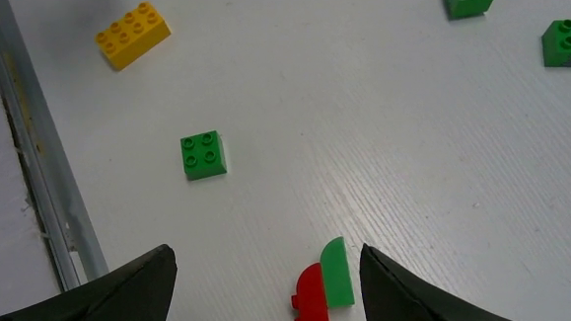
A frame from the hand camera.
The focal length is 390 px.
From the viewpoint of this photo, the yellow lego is 14 inches away.
